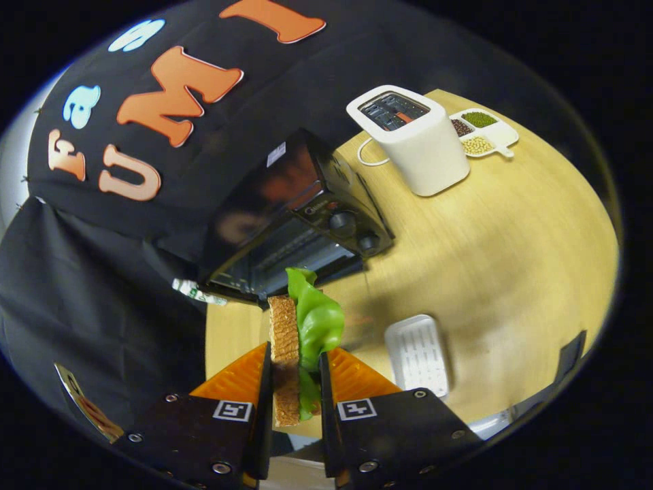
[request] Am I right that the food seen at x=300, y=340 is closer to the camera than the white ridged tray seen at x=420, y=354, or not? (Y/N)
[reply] Y.
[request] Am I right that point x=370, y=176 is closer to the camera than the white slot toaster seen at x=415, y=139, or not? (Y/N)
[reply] N.
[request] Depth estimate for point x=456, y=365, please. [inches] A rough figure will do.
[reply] 9 inches.
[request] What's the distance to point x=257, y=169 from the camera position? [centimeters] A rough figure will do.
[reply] 40 centimeters.
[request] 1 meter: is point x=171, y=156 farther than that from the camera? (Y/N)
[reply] N.
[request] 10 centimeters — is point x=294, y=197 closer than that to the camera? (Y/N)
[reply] N.
